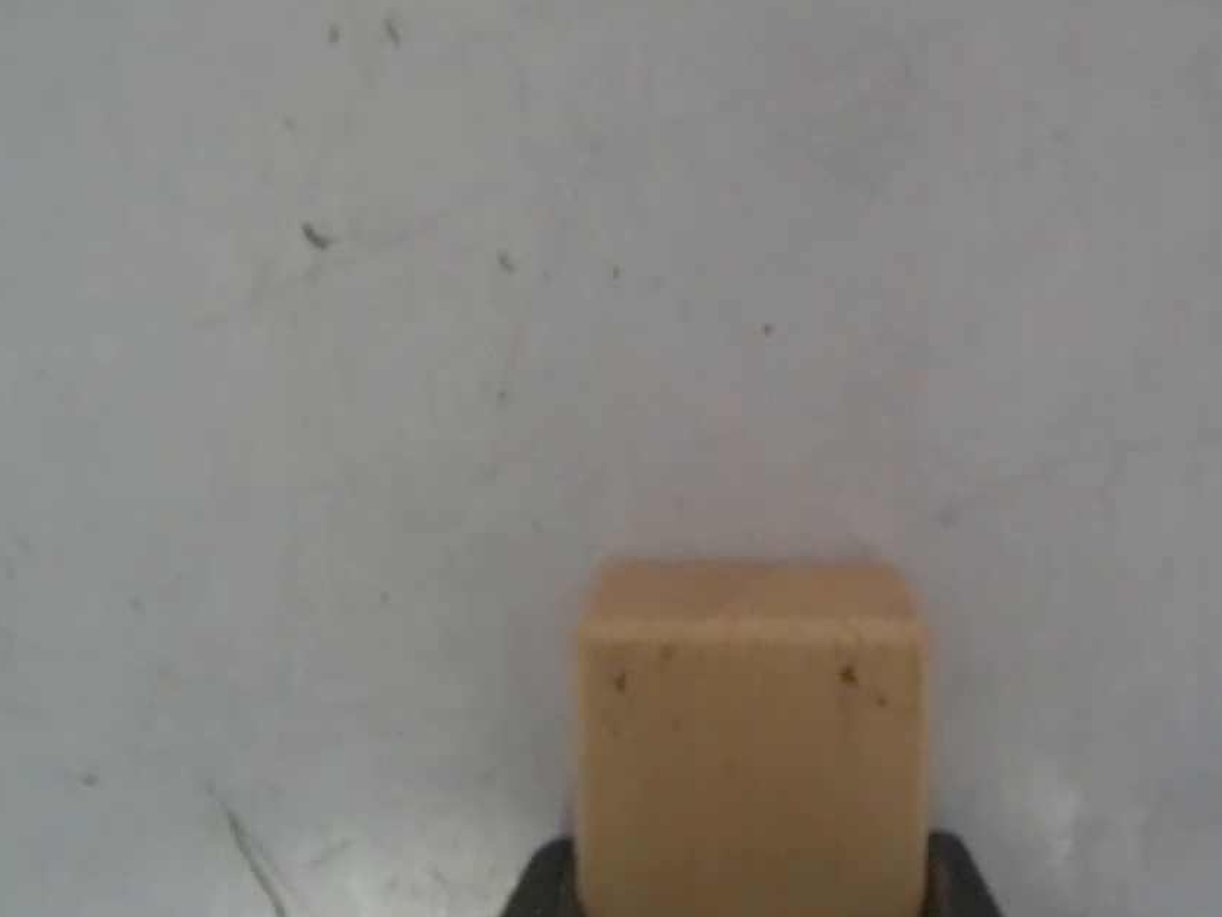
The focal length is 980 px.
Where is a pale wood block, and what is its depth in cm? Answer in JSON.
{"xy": [745, 672], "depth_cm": 7.9}
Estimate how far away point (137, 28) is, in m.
0.082
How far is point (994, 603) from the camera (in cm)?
9.2
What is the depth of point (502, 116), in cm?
8.5
